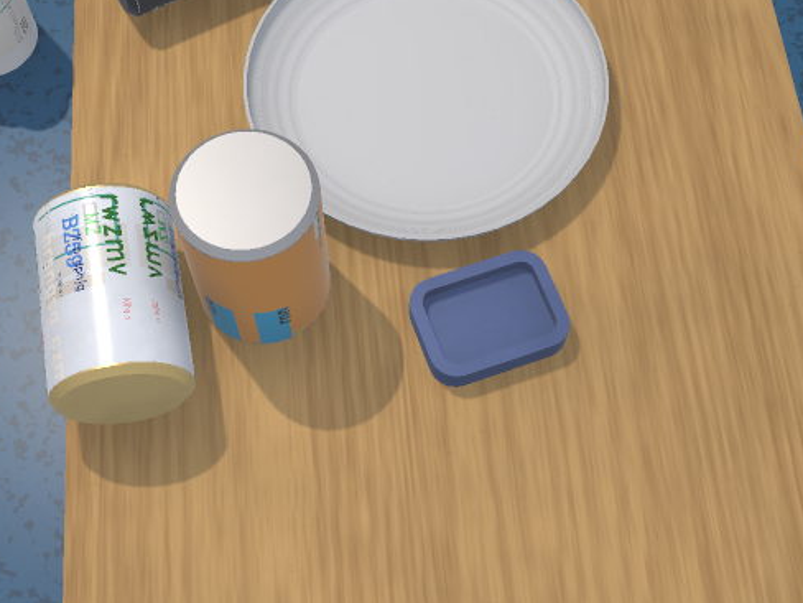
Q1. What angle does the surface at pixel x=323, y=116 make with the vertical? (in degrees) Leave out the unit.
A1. 90

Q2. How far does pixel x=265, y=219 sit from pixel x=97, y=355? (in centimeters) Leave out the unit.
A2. 11

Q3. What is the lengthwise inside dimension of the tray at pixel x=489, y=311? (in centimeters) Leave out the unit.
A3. 7

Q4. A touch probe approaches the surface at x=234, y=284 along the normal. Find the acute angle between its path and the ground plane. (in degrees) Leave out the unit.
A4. 0

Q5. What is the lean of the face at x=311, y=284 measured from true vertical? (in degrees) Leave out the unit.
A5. 0

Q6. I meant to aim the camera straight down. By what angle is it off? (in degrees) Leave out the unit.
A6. 25

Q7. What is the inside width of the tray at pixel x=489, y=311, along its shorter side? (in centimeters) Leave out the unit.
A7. 5

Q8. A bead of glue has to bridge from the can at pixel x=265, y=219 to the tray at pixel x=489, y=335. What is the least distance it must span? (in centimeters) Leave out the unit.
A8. 5

